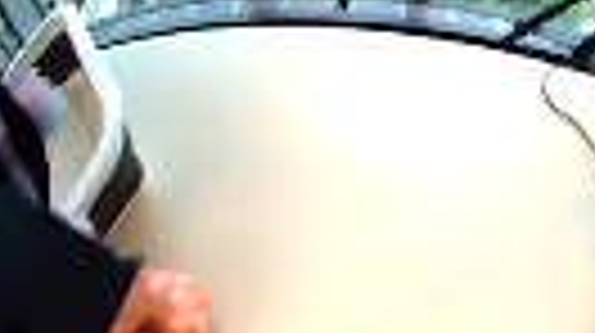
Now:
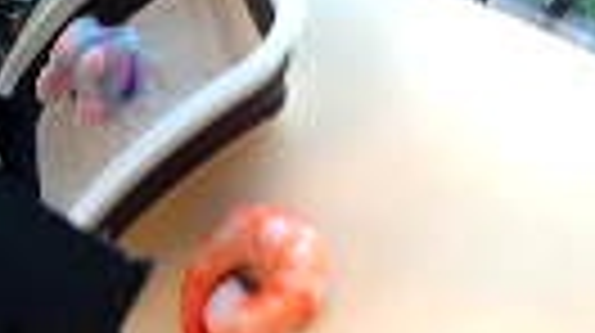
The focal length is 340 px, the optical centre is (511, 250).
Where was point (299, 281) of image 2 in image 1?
[183, 321]
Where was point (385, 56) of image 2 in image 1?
[220, 104]
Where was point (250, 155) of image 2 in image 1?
[131, 225]
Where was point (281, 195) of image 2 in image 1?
[163, 254]
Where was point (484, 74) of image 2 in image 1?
[307, 88]
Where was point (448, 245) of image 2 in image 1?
[302, 253]
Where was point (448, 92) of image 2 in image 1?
[277, 116]
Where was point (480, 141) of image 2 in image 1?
[312, 151]
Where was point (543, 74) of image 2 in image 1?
[364, 69]
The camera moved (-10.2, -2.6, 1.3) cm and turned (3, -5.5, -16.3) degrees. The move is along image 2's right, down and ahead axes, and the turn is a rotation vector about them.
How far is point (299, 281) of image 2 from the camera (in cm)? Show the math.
Match in image 1: (183, 321)
Lens distortion: too large to triangulate
Depth by eye ≈ 21.0 cm
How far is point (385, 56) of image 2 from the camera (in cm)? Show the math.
Match in image 1: (220, 104)
Lens distortion: too large to triangulate
Depth by eye ≈ 28.3 cm
